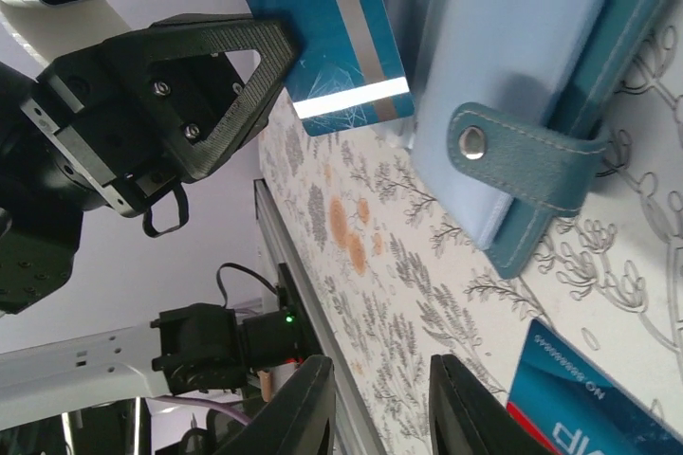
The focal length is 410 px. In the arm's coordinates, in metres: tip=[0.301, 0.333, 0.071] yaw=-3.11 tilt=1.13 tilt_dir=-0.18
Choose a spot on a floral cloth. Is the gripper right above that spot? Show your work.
Floral cloth: at (644, 275)
Going straight down, the gripper lands at: (583, 319)
Gap right in the image ≈ 0.016 m
Gap up in the image ≈ 0.020 m
Image right, in the arm's axes = (cos(yaw), sin(yaw)) = (cos(-3.11), sin(-3.11)) = (-1.000, -0.032)
Image up, in the arm's axes = (-sin(yaw), cos(yaw)) = (0.032, -1.000)
Move = gap right × image right + gap up × image up = 0.016 × (-1.000, -0.032) + 0.020 × (0.032, -1.000) = (-0.015, -0.021) m
Target = tip + move = (0.301, 0.333) + (-0.015, -0.021) = (0.286, 0.312) m
Length of the move = √((-0.015)² + (-0.021)²) = 0.026 m
Lined up (within 0.02 m)? 0.026 ≥ 0.02, so no
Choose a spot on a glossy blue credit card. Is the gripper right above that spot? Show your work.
Glossy blue credit card: at (345, 81)
Going straight down, the gripper lands at: (583, 319)
Gap right in the image ≈ -0.087 m
Gap up in the image ≈ 0.075 m
Image right, in the arm's axes = (cos(yaw), sin(yaw)) = (cos(-3.11), sin(-3.11)) = (-1.000, -0.032)
Image up, in the arm's axes = (-sin(yaw), cos(yaw)) = (0.032, -1.000)
Move = gap right × image right + gap up × image up = -0.087 × (-1.000, -0.032) + 0.075 × (0.032, -1.000) = (0.089, -0.072) m
Target = tip + move = (0.301, 0.333) + (0.089, -0.072) = (0.390, 0.261) m
Length of the move = √(0.089² + (-0.072)²) = 0.114 m
Lined up (within 0.02 m)? 0.114 ≥ 0.02, so no
